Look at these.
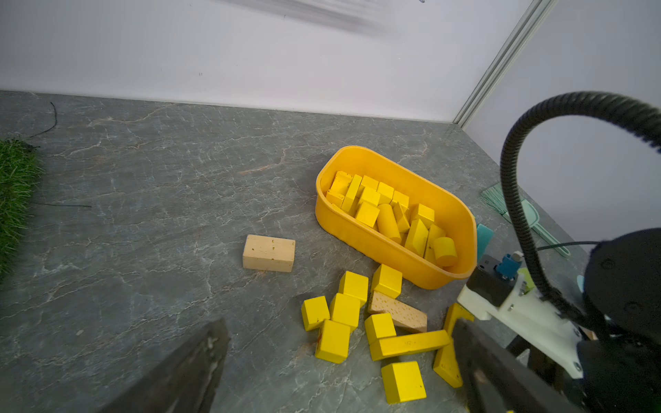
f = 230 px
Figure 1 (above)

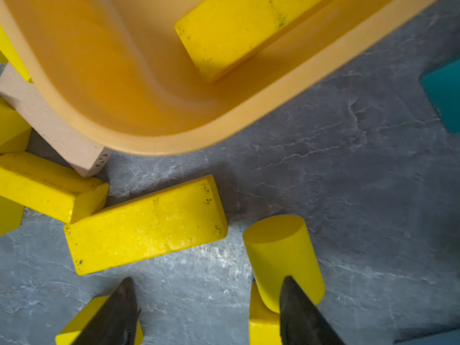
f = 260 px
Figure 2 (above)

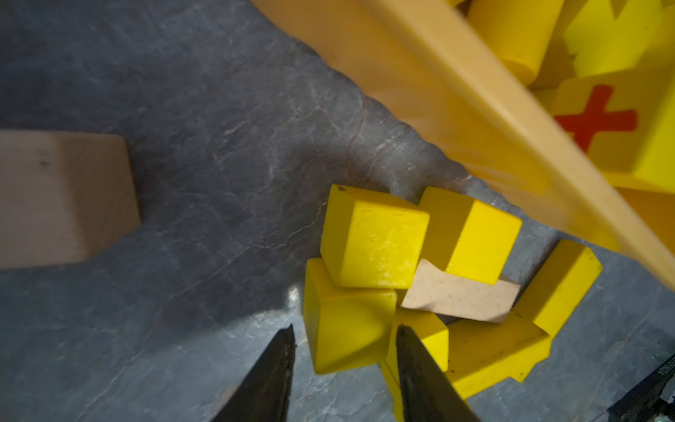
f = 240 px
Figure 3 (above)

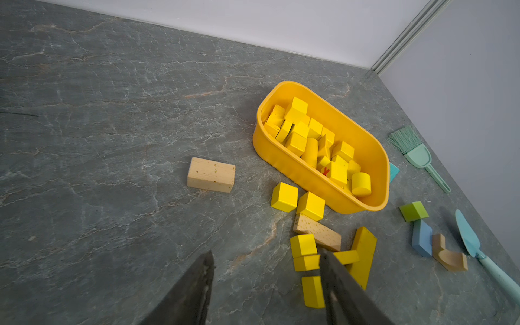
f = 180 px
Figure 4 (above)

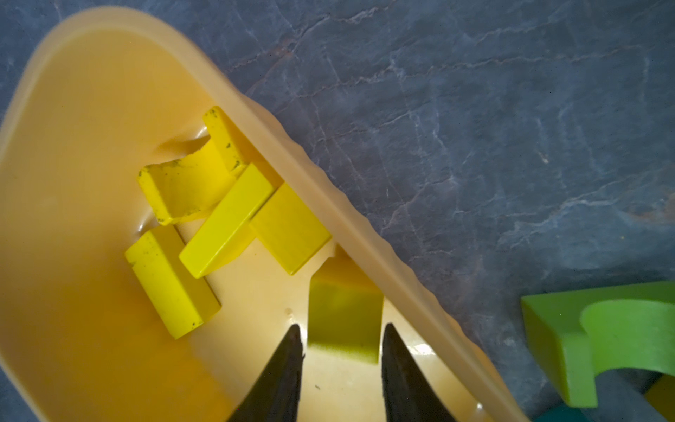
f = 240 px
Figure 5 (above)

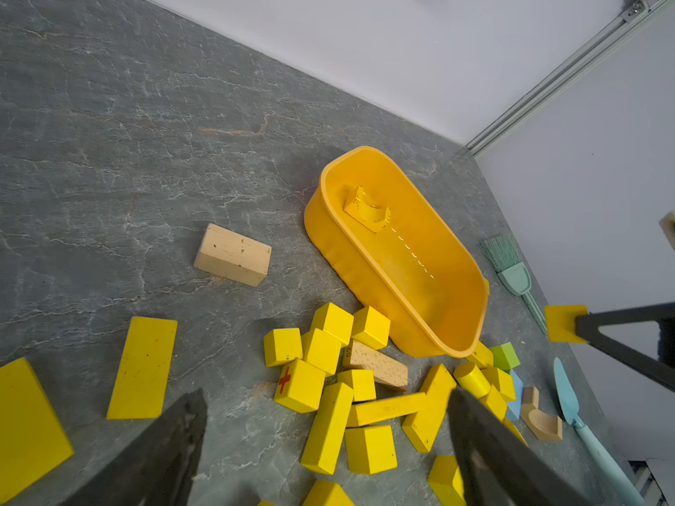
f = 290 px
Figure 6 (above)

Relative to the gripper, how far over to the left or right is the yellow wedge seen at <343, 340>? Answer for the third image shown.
0.1 centimeters to the right
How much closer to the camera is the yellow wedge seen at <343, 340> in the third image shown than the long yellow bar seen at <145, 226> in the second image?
5.2 centimeters
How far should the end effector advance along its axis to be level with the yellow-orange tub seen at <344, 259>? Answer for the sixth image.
20.6 centimeters
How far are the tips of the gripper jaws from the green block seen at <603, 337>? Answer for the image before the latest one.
10.6 centimeters
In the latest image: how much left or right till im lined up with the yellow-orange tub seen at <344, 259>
2.7 centimeters to the right
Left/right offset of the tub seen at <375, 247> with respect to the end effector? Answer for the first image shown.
5.8 centimeters to the right
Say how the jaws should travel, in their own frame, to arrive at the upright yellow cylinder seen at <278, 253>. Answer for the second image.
3.0 centimeters to the right; 0.1 centimeters up; 1.7 centimeters forward
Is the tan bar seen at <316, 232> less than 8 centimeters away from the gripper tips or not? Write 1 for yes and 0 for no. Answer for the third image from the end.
0
